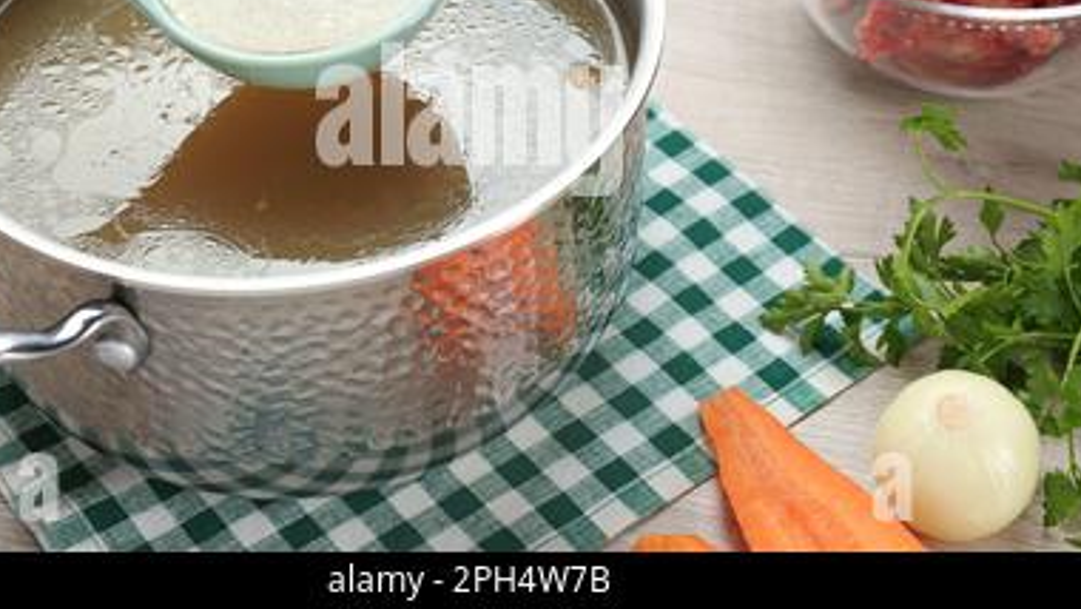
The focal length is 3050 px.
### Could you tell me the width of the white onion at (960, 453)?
0.057 m

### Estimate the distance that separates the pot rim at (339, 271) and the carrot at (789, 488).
0.183 m

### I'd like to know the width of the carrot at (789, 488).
0.038 m

